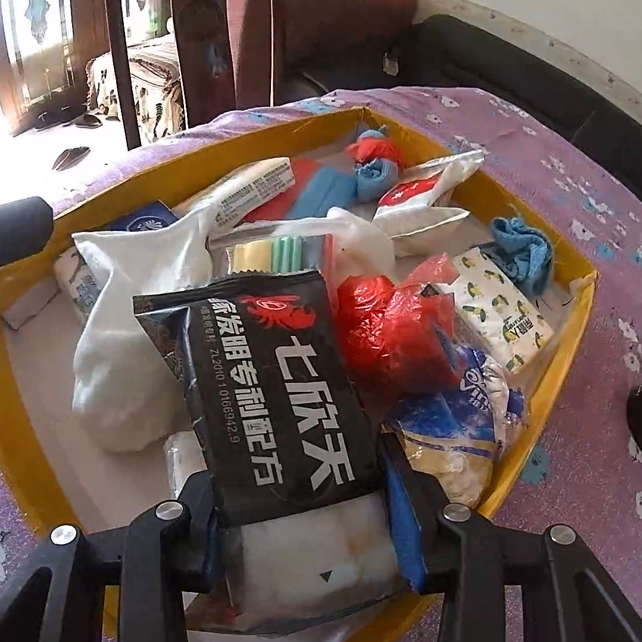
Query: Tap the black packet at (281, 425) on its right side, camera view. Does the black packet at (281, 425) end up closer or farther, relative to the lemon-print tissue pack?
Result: Farther.
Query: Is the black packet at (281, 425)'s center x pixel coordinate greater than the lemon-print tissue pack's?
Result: No.
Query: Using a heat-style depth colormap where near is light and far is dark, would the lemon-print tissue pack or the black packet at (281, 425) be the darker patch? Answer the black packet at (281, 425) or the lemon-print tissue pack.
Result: The lemon-print tissue pack.
